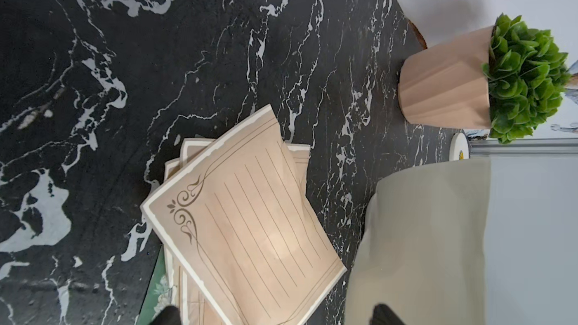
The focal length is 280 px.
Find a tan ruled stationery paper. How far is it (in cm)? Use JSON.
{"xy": [235, 221], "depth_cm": 20.8}
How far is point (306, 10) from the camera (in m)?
0.291
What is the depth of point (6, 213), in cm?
14.1
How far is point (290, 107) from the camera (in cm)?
27.9
